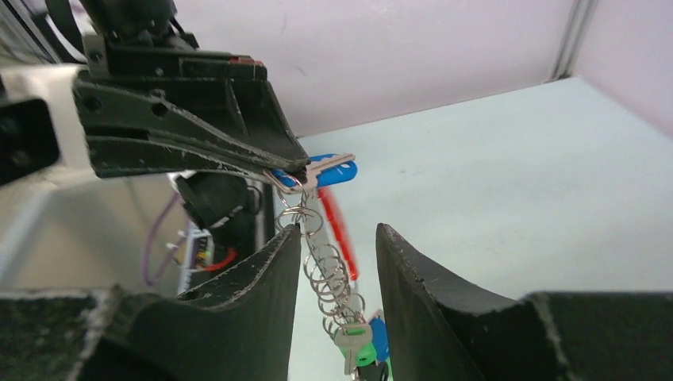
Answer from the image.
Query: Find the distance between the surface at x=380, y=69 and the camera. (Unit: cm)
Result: Somewhere near 73.7 centimeters.
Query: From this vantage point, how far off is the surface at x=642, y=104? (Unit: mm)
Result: Around 630 millimeters.
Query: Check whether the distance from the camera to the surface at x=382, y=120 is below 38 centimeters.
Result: Nope
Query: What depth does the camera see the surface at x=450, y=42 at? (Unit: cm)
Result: Around 72.0 centimeters.
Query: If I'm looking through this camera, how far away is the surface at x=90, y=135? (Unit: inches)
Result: Depth: 7.1 inches.
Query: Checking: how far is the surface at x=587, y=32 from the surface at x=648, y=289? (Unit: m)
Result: The distance is about 0.561 meters.
